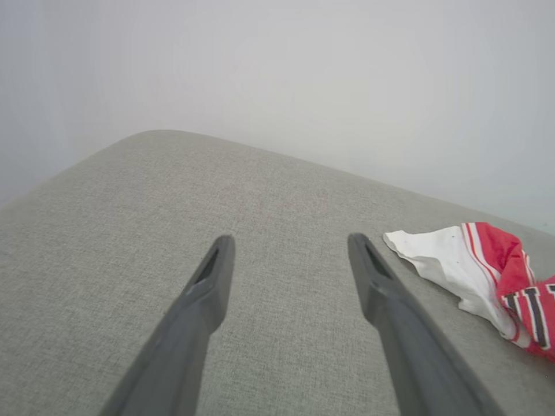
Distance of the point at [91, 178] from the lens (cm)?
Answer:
The range from the camera to the point at [91, 178] is 34.8 centimetres.
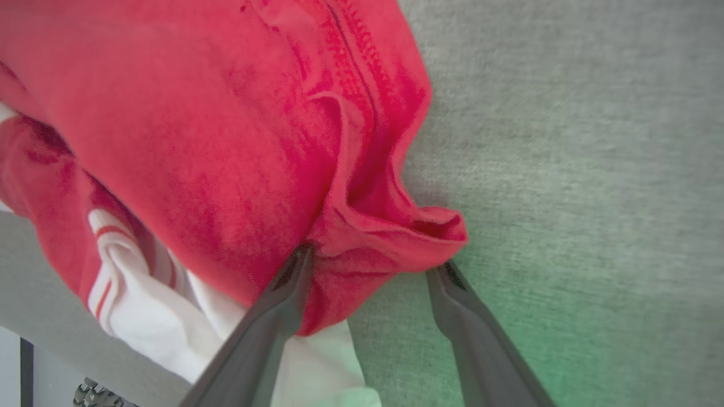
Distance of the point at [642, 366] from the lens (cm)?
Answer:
The range from the camera to the point at [642, 366] is 8.2 centimetres.
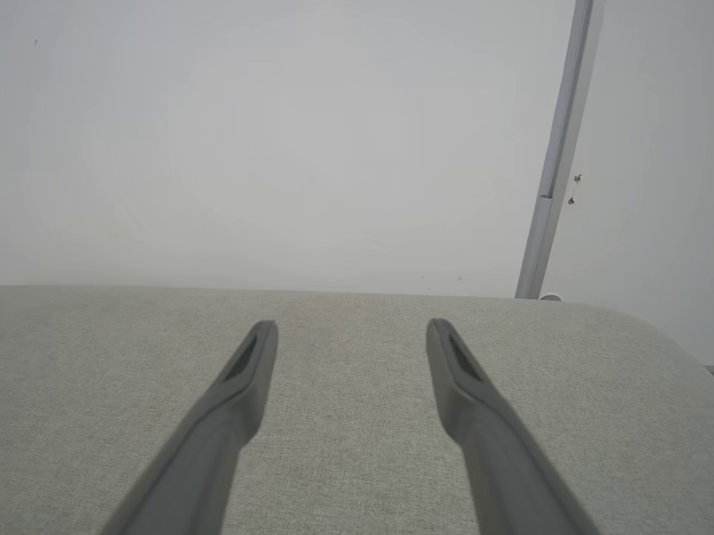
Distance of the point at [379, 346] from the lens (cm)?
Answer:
The range from the camera to the point at [379, 346] is 36.8 centimetres.
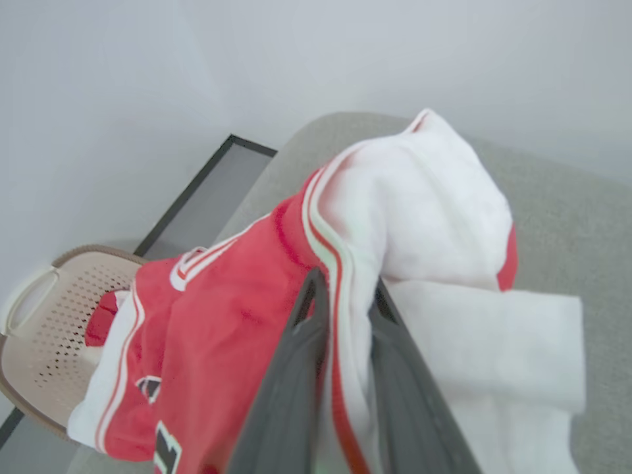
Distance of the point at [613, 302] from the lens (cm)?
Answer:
The range from the camera to the point at [613, 302] is 21.6 centimetres.
